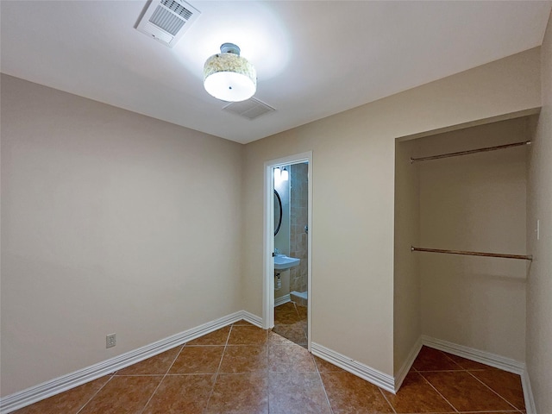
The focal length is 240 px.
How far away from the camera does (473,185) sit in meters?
2.42

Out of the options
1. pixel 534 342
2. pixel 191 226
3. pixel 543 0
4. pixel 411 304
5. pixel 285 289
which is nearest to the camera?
pixel 543 0

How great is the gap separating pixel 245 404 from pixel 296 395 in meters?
0.41

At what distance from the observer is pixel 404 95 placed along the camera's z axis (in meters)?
1.92

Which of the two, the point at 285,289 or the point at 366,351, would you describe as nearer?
the point at 366,351

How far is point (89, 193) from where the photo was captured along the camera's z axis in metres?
2.10

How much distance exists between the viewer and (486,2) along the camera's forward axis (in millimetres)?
1130

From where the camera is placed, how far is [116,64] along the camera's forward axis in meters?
1.62

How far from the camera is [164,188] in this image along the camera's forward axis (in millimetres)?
2596

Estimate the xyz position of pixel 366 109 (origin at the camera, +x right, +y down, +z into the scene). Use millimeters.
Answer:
(827, -889, 2145)

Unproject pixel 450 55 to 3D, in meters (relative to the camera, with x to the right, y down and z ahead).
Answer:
(1.10, -0.96, 1.49)

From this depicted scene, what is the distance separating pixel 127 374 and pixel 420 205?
3.42m

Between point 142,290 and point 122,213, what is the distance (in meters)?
0.81

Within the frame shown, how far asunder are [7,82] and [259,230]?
101 inches

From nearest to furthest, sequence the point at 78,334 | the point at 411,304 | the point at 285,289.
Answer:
the point at 78,334
the point at 411,304
the point at 285,289

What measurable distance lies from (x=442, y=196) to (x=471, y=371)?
5.55 ft

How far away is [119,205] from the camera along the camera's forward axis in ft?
7.48

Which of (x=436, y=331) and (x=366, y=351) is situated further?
(x=436, y=331)

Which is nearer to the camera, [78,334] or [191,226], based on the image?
[78,334]

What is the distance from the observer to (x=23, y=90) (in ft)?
5.91

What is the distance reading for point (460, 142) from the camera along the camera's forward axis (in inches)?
97.9

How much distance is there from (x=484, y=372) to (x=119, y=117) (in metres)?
4.18

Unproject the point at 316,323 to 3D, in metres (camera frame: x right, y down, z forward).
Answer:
(0.42, 1.23, 2.47)
